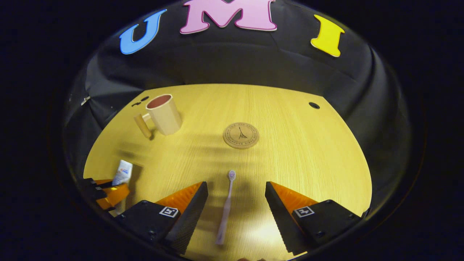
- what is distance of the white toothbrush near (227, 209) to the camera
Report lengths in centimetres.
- 16.1 cm
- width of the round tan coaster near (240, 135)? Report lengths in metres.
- 0.089 m
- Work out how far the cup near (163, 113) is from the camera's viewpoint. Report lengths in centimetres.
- 23.9 cm
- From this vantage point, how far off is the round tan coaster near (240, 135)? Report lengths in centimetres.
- 28.6 cm
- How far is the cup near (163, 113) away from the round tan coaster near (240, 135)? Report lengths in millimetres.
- 199 mm
